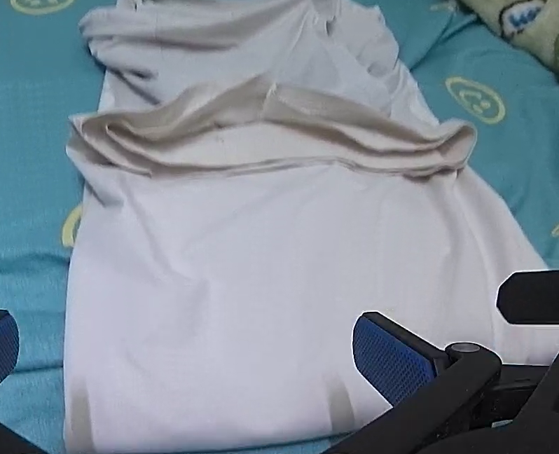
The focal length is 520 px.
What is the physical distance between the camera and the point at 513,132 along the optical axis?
19.37 inches

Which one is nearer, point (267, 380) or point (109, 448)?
point (109, 448)

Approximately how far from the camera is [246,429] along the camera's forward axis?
0.218m

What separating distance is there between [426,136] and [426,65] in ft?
0.776

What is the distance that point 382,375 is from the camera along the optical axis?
127 millimetres

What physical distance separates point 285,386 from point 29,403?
0.400 feet

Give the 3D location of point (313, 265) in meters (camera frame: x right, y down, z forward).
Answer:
(0.018, 0.021, 0.281)

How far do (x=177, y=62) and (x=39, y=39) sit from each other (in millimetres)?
161

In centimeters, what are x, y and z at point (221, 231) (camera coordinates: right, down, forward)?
(-3.2, 0.3, 28.4)

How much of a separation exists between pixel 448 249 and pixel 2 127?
32.8cm

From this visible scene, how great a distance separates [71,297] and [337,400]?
0.140 m

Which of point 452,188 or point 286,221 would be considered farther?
point 452,188

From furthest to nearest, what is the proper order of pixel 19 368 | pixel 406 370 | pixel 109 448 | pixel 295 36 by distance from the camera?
1. pixel 295 36
2. pixel 19 368
3. pixel 109 448
4. pixel 406 370

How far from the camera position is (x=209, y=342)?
24.1 centimetres

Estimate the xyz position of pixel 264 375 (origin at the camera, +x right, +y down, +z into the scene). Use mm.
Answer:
(-6, 69, 236)

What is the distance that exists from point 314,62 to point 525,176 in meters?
0.217

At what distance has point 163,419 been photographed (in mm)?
214

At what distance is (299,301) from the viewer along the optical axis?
26.6cm

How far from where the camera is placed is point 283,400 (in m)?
0.229

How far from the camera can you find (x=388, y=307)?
27.3 centimetres

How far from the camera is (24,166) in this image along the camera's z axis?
328 mm

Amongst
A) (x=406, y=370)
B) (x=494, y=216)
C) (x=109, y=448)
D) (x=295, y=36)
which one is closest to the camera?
(x=406, y=370)

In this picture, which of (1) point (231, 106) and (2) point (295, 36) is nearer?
(1) point (231, 106)
